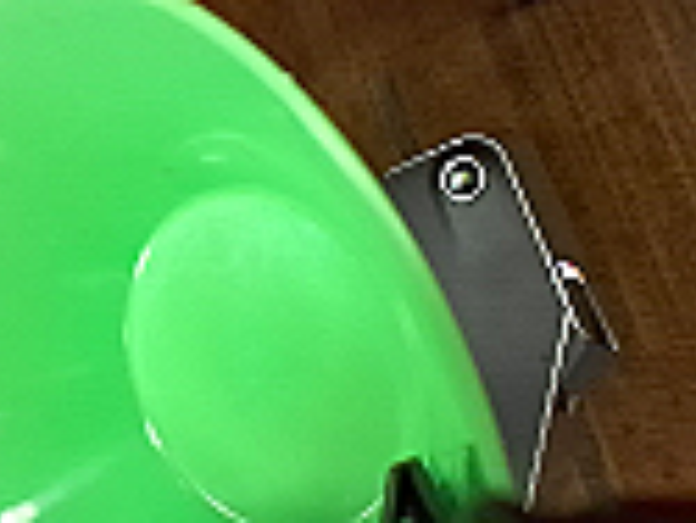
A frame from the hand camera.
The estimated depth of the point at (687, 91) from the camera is 0.74 metres.
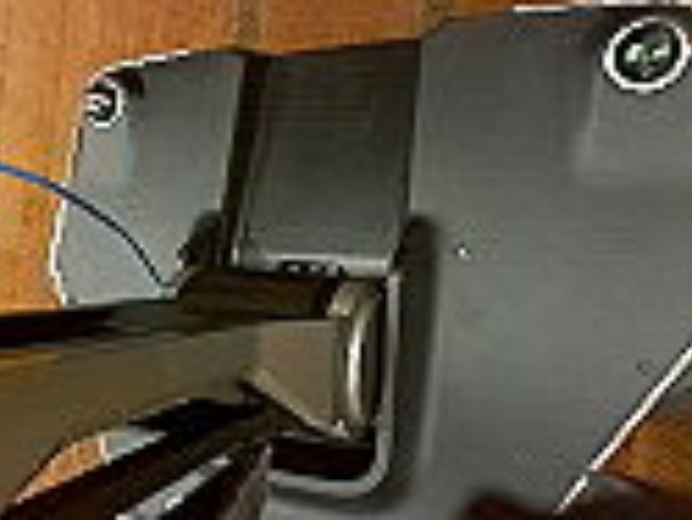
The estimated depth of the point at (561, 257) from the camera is 0.38 metres.
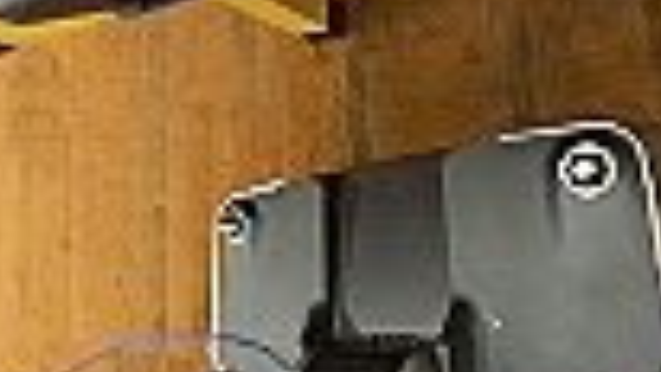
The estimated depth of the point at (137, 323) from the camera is 1.57 metres.
